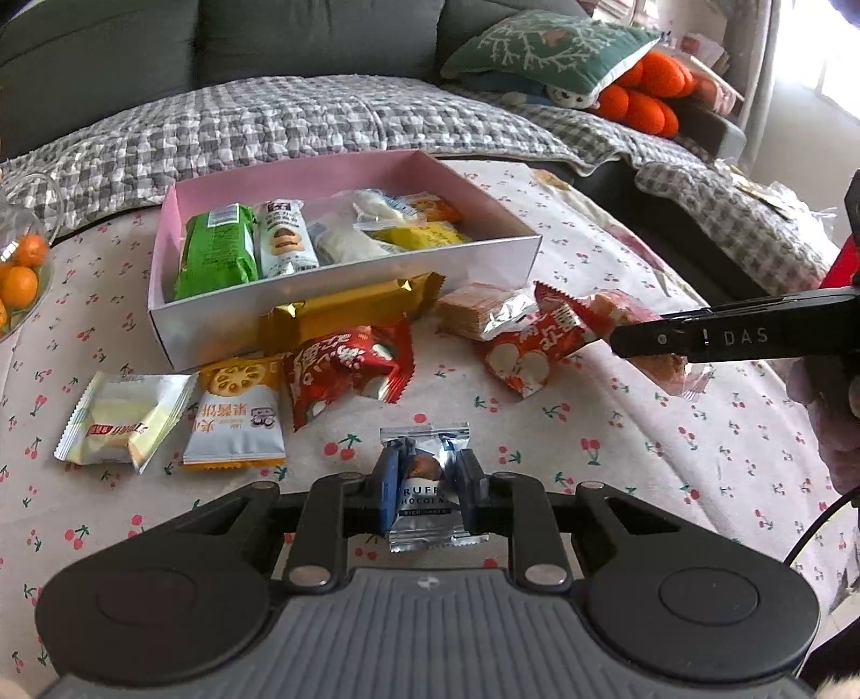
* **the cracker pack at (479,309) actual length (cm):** 5.8
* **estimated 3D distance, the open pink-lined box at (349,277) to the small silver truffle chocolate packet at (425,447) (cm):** 11.0
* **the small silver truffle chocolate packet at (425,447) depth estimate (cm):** 14.4
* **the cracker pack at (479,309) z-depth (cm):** 21.7
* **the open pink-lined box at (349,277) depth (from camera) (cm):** 21.0
